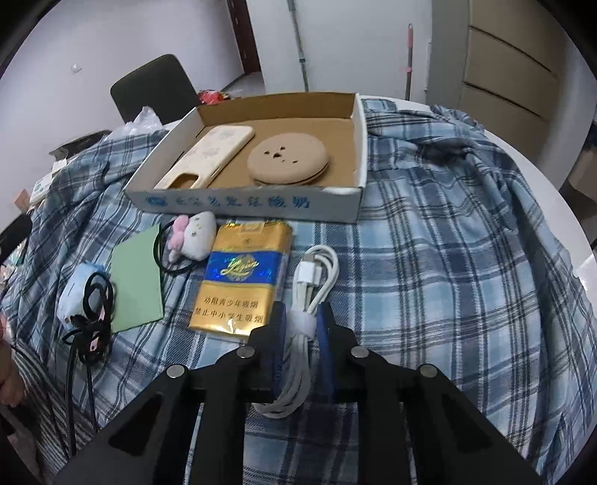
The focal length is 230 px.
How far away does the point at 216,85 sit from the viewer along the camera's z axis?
2.451 metres

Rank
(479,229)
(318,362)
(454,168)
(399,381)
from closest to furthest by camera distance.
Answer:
(399,381), (318,362), (479,229), (454,168)

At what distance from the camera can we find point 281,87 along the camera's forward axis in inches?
43.29

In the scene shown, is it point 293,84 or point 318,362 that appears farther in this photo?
point 293,84

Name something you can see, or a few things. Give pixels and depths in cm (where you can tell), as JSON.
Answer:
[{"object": "white plush cat", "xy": [196, 235], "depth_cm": 16.1}, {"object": "yellow cigarette pack", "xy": [241, 276], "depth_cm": 14.3}, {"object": "green cloth", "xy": [136, 274], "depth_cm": 16.8}, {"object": "plaid cloth", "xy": [448, 261], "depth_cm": 14.8}, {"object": "bundled white cable", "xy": [312, 280]}, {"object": "shallow cardboard box", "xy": [261, 203], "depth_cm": 17.4}]

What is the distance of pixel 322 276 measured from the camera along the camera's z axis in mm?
152

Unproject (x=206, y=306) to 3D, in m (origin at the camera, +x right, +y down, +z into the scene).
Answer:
(-0.057, 0.036, 0.133)

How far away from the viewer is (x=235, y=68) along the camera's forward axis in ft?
9.088

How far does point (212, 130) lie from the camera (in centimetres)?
27.6

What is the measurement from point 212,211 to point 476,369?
0.801 ft

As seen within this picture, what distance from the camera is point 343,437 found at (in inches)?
3.77

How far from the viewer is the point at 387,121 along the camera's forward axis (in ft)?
0.768

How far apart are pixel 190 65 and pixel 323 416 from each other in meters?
3.145

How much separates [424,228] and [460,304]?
0.067m

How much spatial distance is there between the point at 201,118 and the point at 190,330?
309 mm

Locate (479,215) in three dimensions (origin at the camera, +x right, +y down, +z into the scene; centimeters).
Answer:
(15.8, -3.0, 15.1)

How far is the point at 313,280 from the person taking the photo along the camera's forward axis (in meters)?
0.144

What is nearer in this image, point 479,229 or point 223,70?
point 479,229
